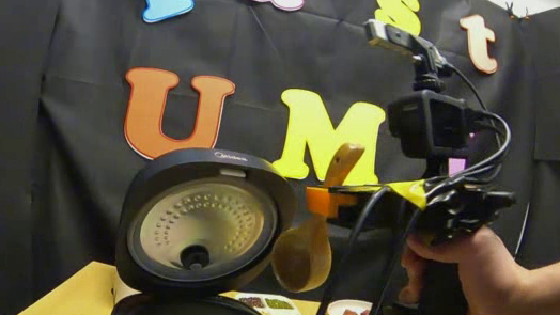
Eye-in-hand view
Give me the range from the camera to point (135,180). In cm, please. 35.5
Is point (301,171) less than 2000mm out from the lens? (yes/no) yes
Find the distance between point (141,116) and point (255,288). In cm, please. 64.4
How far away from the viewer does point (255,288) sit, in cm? 91.3
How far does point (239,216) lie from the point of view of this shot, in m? 0.425
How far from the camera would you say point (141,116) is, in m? 0.877
